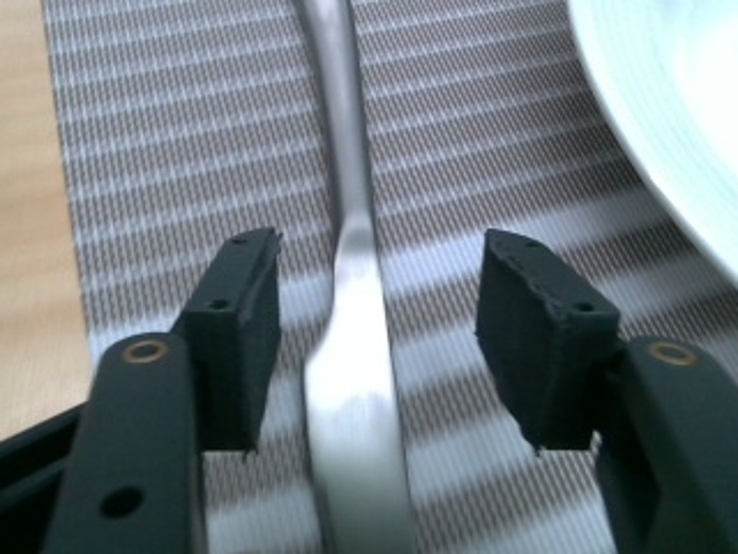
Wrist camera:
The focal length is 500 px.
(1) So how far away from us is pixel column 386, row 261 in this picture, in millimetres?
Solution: Approx. 127 mm
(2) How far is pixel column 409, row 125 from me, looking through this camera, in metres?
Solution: Approx. 0.145 m
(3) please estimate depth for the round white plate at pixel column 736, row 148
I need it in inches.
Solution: Approx. 5.9 in
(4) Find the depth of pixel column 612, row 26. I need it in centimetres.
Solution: Approx. 12.2 cm
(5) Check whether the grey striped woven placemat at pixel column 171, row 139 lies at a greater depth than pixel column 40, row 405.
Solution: Yes
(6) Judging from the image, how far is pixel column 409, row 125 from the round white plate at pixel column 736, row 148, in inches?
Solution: Approx. 3.8 in
